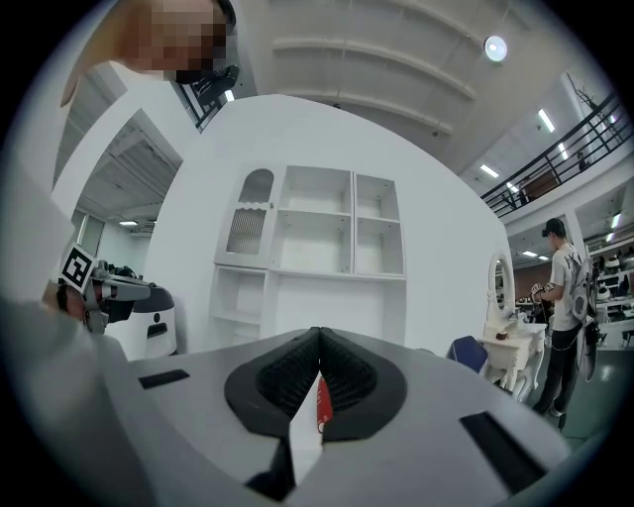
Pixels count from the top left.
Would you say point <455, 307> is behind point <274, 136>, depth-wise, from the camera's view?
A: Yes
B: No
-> B
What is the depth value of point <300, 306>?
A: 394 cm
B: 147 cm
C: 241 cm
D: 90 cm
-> D
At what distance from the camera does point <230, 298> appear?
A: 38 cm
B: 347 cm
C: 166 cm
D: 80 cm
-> D
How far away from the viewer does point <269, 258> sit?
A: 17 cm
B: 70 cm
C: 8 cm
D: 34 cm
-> B
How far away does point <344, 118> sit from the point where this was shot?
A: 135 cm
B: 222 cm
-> A
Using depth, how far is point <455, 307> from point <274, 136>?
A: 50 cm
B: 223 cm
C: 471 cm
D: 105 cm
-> B
